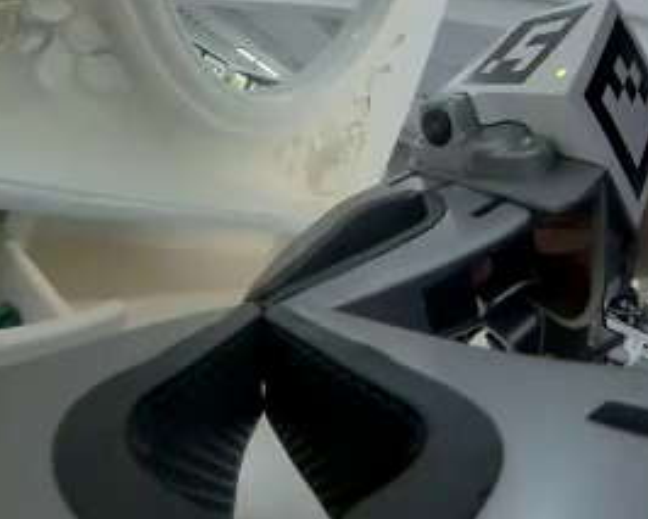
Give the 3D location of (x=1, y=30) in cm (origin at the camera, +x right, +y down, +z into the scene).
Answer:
(-20.3, -12.9, 14.4)

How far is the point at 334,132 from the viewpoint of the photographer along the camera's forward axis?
1.750ft

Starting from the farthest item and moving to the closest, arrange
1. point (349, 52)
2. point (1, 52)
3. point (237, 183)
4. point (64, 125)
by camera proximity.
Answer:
point (349, 52) → point (237, 183) → point (64, 125) → point (1, 52)

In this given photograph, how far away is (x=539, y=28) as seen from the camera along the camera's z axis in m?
0.134

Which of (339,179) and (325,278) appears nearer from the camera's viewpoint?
(325,278)

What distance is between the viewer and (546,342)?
16.3 cm

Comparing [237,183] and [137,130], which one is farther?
[237,183]

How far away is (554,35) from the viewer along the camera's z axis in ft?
0.398

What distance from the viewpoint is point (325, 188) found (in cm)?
58.3

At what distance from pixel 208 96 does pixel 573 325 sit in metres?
0.311

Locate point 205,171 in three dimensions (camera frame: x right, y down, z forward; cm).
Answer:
(-12.5, -9.0, 37.2)

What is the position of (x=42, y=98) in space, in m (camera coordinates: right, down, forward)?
(-0.199, -0.102, 0.196)

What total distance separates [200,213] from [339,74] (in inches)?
13.71

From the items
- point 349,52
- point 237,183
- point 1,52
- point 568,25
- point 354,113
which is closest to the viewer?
point 568,25

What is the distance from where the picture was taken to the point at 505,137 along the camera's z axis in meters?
0.137

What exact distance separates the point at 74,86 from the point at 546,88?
0.943 ft

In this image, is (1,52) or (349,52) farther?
(349,52)

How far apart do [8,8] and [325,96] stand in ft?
1.285

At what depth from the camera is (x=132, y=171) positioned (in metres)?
0.295

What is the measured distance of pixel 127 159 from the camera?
28.5 centimetres

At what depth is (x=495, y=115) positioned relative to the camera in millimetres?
145

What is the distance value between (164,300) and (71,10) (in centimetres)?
23.4

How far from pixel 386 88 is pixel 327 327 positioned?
0.590 meters
